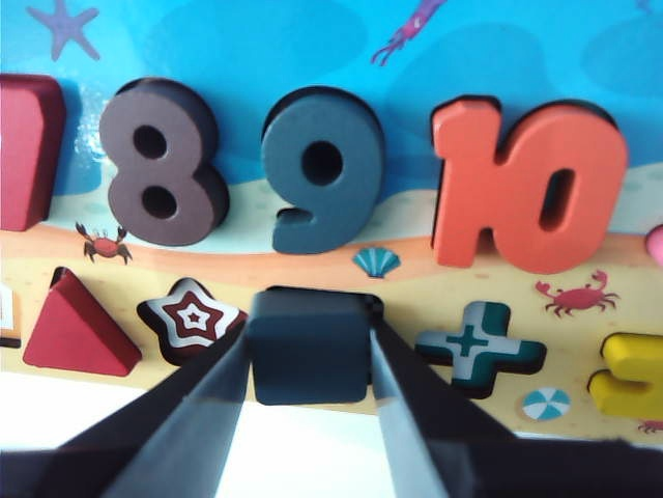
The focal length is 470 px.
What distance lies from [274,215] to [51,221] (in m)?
0.066

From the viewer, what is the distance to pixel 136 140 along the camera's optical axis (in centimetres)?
11.4

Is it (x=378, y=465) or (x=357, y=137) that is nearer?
(x=357, y=137)

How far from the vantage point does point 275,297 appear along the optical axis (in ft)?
0.425

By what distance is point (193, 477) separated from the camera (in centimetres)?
8.1

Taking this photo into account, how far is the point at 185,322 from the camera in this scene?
154 mm

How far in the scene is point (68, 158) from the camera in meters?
0.126

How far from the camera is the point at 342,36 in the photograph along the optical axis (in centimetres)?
10.3

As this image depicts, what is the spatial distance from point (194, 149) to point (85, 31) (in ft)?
0.119

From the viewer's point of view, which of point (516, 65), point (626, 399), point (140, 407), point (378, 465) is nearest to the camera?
point (140, 407)

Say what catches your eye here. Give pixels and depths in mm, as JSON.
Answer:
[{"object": "cube", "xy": [308, 349], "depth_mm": 117}]

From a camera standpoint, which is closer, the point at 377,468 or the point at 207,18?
the point at 207,18

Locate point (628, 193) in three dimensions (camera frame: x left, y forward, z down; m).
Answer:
(-0.069, 0.112, -0.013)

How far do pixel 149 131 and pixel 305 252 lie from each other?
4.8 cm

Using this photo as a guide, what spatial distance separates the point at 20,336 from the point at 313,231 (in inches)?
4.56

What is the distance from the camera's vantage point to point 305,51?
106 mm

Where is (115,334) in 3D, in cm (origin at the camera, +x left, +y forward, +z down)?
(7.1, 15.1, 2.8)

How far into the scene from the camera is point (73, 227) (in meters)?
0.137
